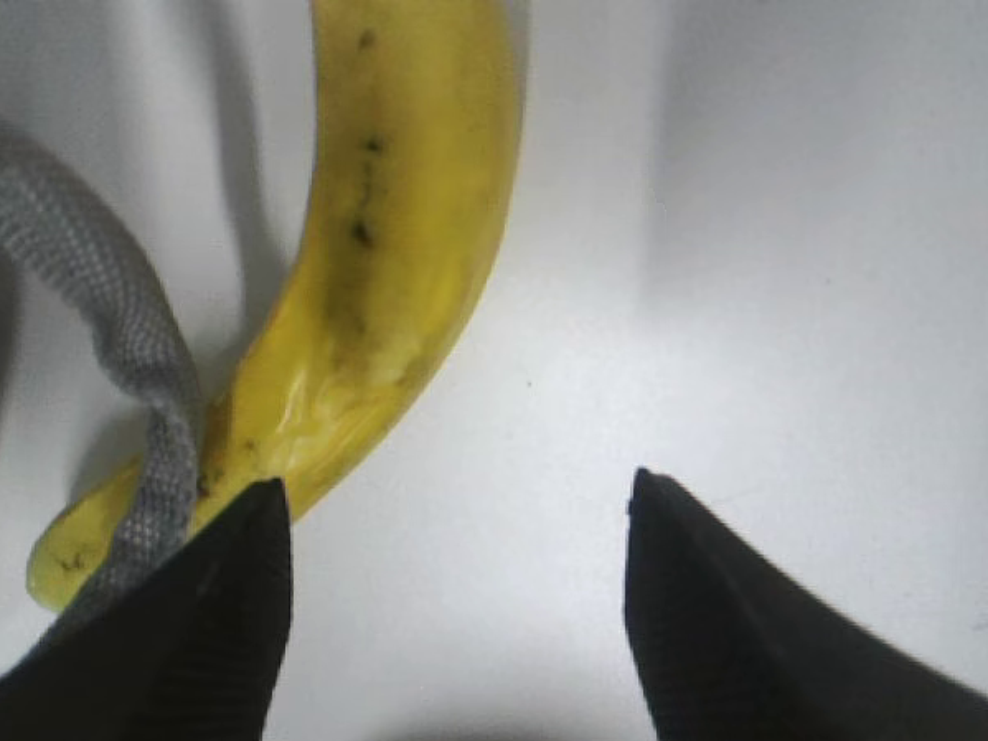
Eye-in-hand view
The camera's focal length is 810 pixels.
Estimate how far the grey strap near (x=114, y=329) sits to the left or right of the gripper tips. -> 0.060 m left, approximately.
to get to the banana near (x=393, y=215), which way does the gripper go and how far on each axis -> It needs 0.010 m left, 0.038 m up and 0.043 m forward.
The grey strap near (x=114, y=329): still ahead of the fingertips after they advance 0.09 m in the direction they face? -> No.
